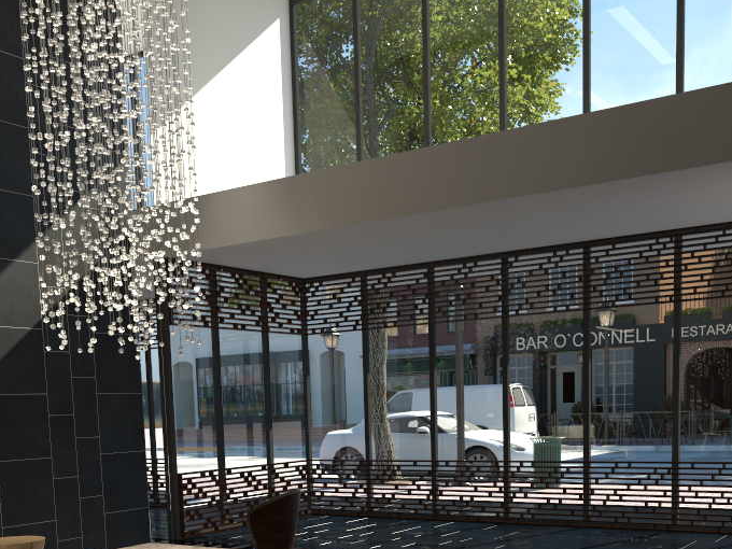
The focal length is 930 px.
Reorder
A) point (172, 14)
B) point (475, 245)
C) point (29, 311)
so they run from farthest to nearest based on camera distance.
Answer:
point (172, 14), point (475, 245), point (29, 311)

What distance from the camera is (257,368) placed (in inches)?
414

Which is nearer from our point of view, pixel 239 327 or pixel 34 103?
pixel 34 103

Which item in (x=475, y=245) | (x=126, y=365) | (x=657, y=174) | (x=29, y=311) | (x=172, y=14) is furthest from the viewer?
(x=172, y=14)

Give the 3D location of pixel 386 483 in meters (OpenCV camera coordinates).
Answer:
(0.25, 2.32, 10.33)

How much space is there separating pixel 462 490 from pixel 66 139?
522cm

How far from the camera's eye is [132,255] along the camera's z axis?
7139 mm

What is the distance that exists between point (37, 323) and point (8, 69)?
206 cm

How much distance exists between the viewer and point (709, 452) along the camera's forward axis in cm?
857

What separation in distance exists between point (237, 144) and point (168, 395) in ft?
9.74

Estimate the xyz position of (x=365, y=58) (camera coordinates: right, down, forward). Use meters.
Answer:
(-0.01, -2.27, 11.15)

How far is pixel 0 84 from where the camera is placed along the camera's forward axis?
27.0ft

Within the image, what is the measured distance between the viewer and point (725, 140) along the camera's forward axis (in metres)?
6.61

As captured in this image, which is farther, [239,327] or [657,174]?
[239,327]

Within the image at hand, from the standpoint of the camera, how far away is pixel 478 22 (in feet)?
34.2

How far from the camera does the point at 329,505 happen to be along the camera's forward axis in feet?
35.2

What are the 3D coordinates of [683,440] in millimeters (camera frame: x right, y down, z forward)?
(2988, 1534, 8711)

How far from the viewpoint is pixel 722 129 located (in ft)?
21.7

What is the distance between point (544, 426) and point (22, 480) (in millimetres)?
5091

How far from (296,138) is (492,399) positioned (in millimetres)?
3937

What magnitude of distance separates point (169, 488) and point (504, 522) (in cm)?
350

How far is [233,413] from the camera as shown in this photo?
10062mm

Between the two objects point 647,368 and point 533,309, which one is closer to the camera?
point 647,368
